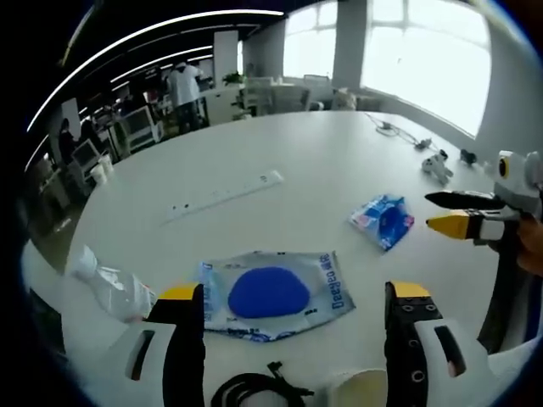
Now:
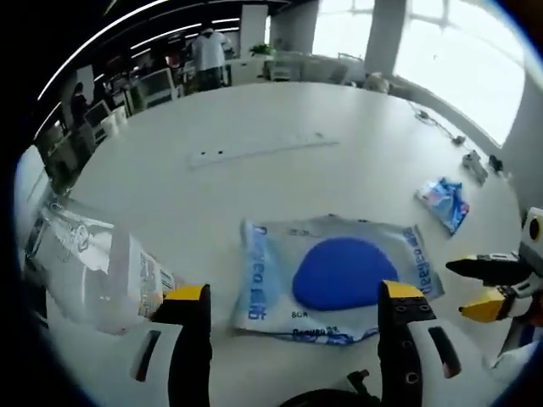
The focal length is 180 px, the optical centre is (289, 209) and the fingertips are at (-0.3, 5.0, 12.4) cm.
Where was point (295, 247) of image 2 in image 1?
[230, 276]
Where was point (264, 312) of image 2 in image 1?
[210, 317]
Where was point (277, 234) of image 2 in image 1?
[218, 268]
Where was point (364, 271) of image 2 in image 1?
[280, 291]
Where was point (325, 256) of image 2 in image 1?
[250, 281]
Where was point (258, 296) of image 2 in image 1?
[206, 307]
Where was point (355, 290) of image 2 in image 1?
[273, 304]
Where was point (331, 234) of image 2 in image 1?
[256, 265]
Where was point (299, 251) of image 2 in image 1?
[233, 278]
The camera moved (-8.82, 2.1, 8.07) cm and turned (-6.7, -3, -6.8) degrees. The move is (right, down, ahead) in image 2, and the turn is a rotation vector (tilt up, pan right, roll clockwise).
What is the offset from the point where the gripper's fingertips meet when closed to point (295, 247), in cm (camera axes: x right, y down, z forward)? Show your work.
Same point in image 1: (230, 276)
Lens distortion: too large to triangulate
Estimated depth ≈ 17.4 cm
Right of the camera = (x − centre x) × depth / focal length = (295 − 289) × 17.4 / 180 = 0.6 cm
Down from the camera = (y − centre y) × depth / focal length = (247 − 209) × 17.4 / 180 = 3.7 cm
Offset = (right, down, depth) − fingertips = (0.6, 3.7, 17.4) − (-0.3, 5.0, 12.4) = (0.9, -1.3, 5.0) cm
Between the fingers? no
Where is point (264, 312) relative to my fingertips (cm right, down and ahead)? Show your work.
Same point in image 1: (210, 317)
Lens distortion: too large to triangulate
Estimated depth ≈ 13.2 cm
Right of the camera ≈ -2.1 cm
Down from the camera ≈ 8.6 cm
Offset = (right, down, depth) − fingertips = (-2.1, 8.6, 13.2) − (-0.3, 5.0, 12.4) = (-1.8, 3.6, 0.8) cm
Between the fingers? no
